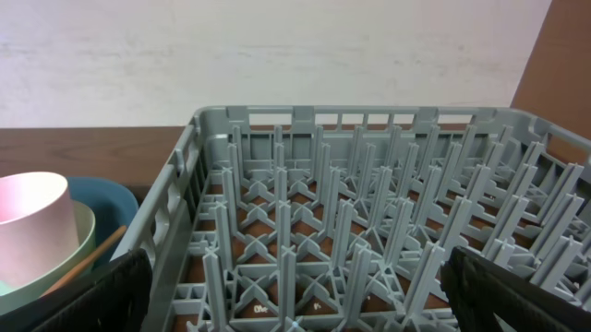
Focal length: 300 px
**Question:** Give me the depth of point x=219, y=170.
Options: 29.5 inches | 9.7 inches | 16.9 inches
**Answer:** 16.9 inches

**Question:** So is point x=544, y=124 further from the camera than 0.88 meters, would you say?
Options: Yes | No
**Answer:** No

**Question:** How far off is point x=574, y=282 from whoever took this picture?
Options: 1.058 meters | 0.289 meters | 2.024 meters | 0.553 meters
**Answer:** 0.289 meters

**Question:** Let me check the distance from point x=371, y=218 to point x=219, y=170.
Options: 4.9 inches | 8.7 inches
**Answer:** 8.7 inches

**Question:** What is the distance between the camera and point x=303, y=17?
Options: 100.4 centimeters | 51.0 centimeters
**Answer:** 51.0 centimeters

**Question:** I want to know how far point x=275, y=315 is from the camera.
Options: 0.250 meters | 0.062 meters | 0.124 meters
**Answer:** 0.250 meters

